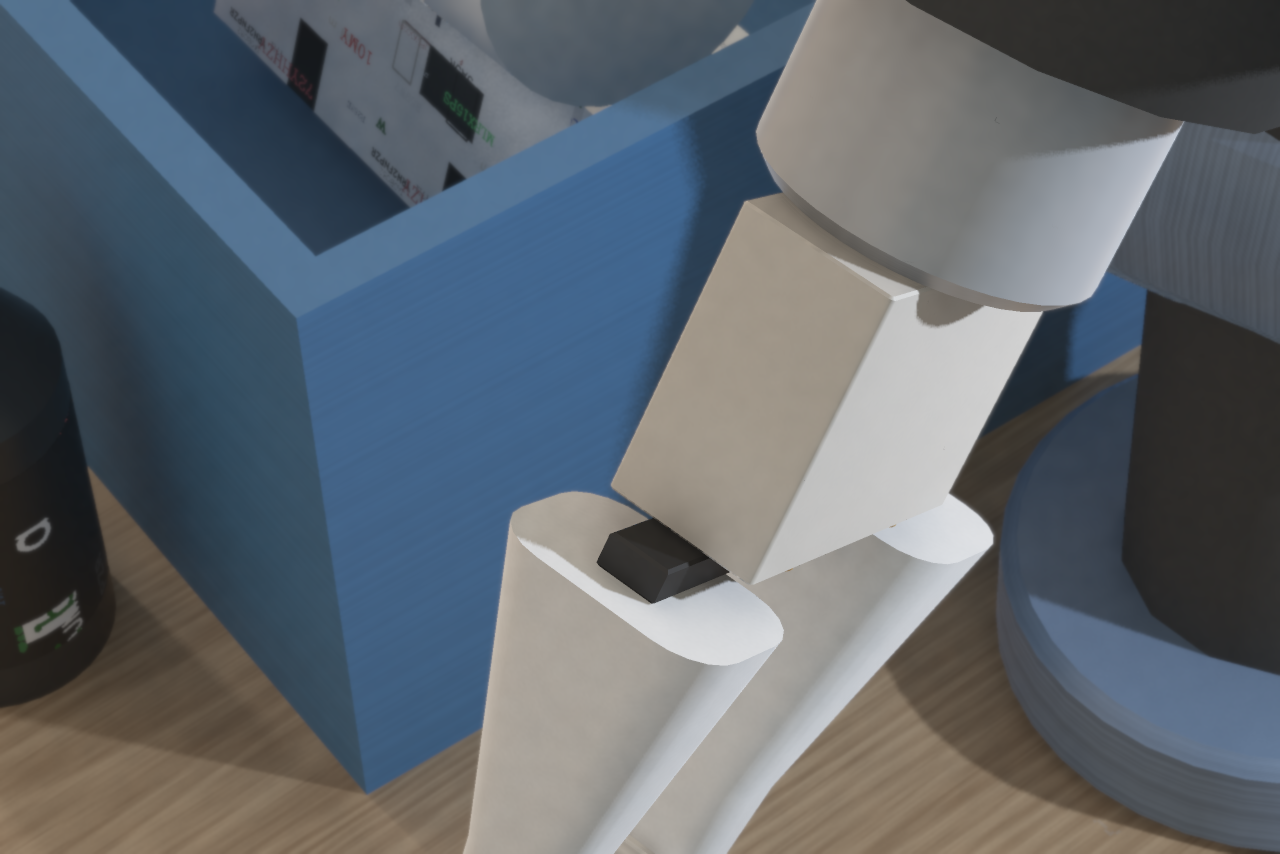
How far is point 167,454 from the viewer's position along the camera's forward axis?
90.0cm

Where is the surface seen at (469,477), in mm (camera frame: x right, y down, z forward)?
(-40, 12, 839)

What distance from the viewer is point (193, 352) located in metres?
0.841

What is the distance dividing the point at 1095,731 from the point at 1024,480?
0.076 m

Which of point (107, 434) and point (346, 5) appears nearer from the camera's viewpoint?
point (107, 434)

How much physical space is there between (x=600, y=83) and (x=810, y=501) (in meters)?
0.374

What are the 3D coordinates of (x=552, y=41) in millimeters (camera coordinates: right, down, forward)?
(-21, -93, 859)

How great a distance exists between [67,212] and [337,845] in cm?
16.9

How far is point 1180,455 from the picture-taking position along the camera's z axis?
0.832 meters

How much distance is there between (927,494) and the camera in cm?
55.8

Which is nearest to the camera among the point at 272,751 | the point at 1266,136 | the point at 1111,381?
the point at 1266,136

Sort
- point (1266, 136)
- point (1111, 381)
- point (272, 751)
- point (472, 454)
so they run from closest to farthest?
point (1266, 136) → point (472, 454) → point (272, 751) → point (1111, 381)

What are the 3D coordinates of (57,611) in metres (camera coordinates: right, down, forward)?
(-0.147, 0.046, 0.900)

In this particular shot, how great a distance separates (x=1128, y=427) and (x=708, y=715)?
42.2cm

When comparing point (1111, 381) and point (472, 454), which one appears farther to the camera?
point (1111, 381)

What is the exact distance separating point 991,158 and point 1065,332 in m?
0.473

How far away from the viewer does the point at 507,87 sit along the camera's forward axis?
95.1cm

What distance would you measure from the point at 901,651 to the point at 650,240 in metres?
0.151

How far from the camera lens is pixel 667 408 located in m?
0.516

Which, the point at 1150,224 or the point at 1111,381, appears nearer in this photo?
the point at 1150,224

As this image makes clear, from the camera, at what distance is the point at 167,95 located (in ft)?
3.503

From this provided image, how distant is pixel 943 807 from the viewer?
0.884 m

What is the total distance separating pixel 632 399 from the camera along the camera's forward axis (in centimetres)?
85.9
